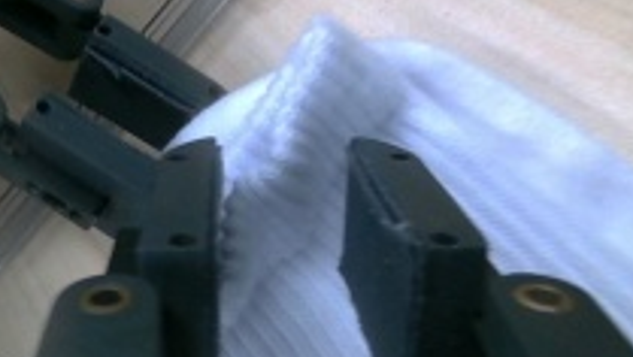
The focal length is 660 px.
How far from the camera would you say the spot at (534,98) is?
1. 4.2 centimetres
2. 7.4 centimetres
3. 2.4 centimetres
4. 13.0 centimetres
4

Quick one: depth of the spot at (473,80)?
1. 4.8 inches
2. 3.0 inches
1

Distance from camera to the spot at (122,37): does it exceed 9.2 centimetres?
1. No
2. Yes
2

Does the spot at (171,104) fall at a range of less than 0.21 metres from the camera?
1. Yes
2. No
1

